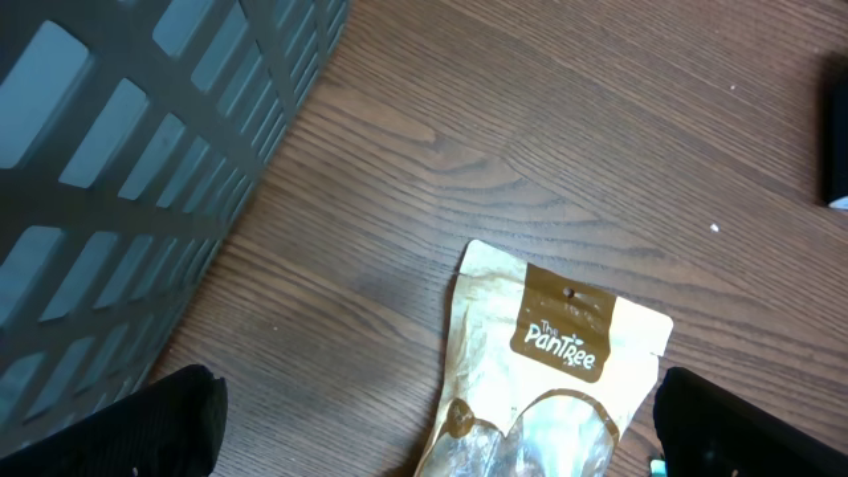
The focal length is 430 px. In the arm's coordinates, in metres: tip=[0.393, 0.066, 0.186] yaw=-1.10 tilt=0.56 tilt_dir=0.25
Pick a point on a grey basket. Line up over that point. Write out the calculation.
Grey basket: pixel (154, 86)
Spot straight below the gripper: (385, 315)
Error right in the picture ≈ -0.068 m
Error up in the picture ≈ 0.075 m
Picture right, in the arm's axes = (cos(yaw), sin(yaw)) = (cos(-1.10), sin(-1.10)) = (0.454, -0.891)
Picture up, in the arm's axes = (-sin(yaw), cos(yaw)) = (0.891, 0.454)
Move = error right × picture right + error up × picture up = -0.068 × (0.454, -0.891) + 0.075 × (0.891, 0.454) = (0.036, 0.095) m
New position = tip + move = (0.393, 0.066) + (0.036, 0.095) = (0.429, 0.161) m
Distance to move = √(0.036² + 0.095²) = 0.102 m
Lined up before the move (within 0.02 m)? 0.102 ≥ 0.02, so no
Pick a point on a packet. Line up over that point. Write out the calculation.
Packet: pixel (558, 345)
Spot straight below the gripper: (385, 315)
Error right in the picture ≈ 0.111 m
Error up in the picture ≈ -0.017 m
Picture right, in the arm's axes = (cos(yaw), sin(yaw)) = (cos(-1.10), sin(-1.10)) = (0.454, -0.891)
Picture up, in the arm's axes = (-sin(yaw), cos(yaw)) = (0.891, 0.454)
Move = error right × picture right + error up × picture up = 0.111 × (0.454, -0.891) + (-0.017) × (0.891, 0.454) = (0.035, -0.107) m
New position = tip + move = (0.393, 0.066) + (0.035, -0.107) = (0.428, -0.041) m
Distance to move = √(0.035² + (-0.107)²) = 0.113 m
Lined up before the move (within 0.02 m)? 0.113 ≥ 0.02, so no
